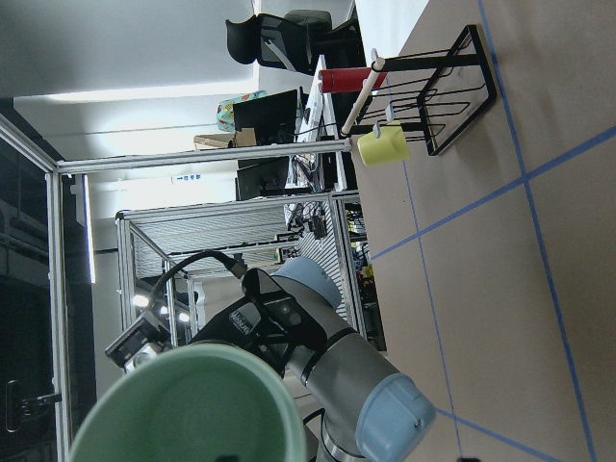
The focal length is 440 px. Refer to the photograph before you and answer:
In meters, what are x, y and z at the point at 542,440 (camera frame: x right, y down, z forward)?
(0.350, 0.316, 0.661)

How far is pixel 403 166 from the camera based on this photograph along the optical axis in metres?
1.056

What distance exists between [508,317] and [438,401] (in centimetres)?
40.5

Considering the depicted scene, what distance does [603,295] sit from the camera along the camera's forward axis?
51.5 centimetres

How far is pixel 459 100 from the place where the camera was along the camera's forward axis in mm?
771

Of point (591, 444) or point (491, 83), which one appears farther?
point (491, 83)

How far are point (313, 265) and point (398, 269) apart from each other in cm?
68.8

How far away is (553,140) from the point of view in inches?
22.14

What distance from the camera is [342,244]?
195.0cm

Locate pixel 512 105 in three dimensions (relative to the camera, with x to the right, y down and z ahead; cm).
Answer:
(29.2, -17.7, 63.4)

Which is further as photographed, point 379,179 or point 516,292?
point 379,179

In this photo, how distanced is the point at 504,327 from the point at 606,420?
20.7cm

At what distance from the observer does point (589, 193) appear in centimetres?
51.8

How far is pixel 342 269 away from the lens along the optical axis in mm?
1901

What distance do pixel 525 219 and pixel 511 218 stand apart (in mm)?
30

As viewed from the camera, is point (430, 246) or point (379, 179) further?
point (379, 179)

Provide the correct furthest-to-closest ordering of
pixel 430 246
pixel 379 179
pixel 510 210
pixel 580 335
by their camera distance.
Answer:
1. pixel 379 179
2. pixel 430 246
3. pixel 510 210
4. pixel 580 335

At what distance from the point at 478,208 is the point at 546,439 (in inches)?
14.42

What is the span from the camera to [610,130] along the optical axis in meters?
0.477

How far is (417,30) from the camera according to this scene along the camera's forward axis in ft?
2.957

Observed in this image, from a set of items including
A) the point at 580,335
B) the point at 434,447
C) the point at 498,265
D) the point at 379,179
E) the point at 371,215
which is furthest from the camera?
the point at 371,215

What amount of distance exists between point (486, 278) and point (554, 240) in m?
0.189

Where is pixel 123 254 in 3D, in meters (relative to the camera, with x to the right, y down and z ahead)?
(-0.829, 0.113, 1.993)
